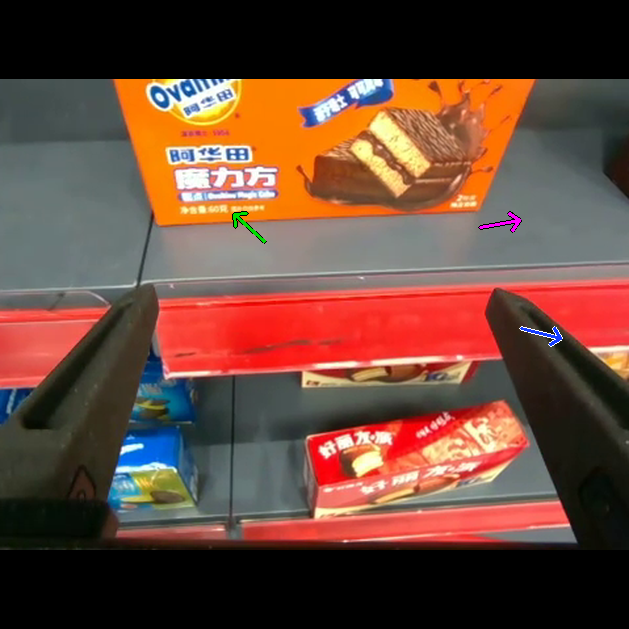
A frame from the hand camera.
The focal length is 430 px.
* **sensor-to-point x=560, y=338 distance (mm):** 102
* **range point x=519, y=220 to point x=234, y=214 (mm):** 153
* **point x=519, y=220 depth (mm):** 236
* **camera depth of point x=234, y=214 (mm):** 220
